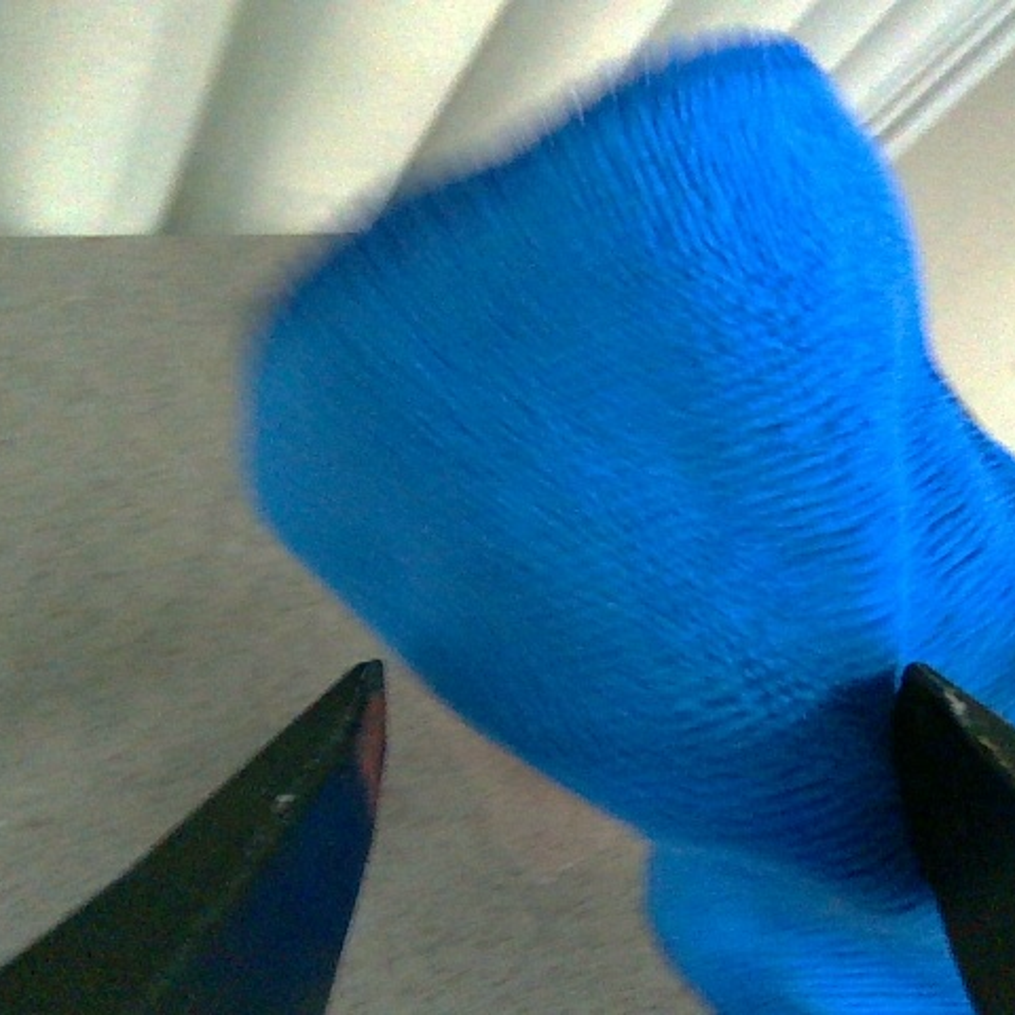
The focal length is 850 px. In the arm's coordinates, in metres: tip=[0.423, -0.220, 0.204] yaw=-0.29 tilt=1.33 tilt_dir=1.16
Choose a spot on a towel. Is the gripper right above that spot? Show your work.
Towel: pixel (684, 487)
Spot straight below the gripper: (629, 697)
Error right in the image ≈ -0.007 m, after correcting for the viewing angle (in raw pixels, the point is right of the landing spot)
Error up in the image ≈ 0.012 m
Image right, in the arm's axes = (cos(yaw), sin(yaw)) = (cos(-0.29), sin(-0.29)) = (0.958, -0.286)
Image up, in the arm's axes = (-sin(yaw), cos(yaw)) = (0.286, 0.958)
Move = error right × image right + error up × image up = -0.007 × (0.958, -0.286) + 0.012 × (0.286, 0.958) = (-0.003, 0.013) m
Goal = tip + move = (0.423, -0.220) + (-0.003, 0.013) = (0.420, -0.207) m
Distance to move = √((-0.003)² + 0.013²) = 0.013 m
Lined up (within 0.02 m)? 0.013 < 0.02, so yes
